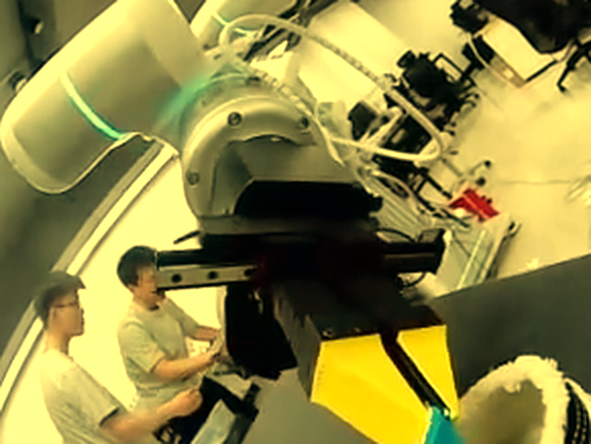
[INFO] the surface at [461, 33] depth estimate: 18.0 feet
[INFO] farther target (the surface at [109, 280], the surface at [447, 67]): The surface at [447, 67]
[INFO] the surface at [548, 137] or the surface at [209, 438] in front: The surface at [209, 438]
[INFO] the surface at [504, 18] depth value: 8.1 feet
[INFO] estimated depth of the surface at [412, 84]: 16.2 feet
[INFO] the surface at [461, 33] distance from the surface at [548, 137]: 12.9 feet
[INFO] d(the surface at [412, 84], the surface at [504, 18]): 8.2 feet
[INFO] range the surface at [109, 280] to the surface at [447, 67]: 15.8 feet
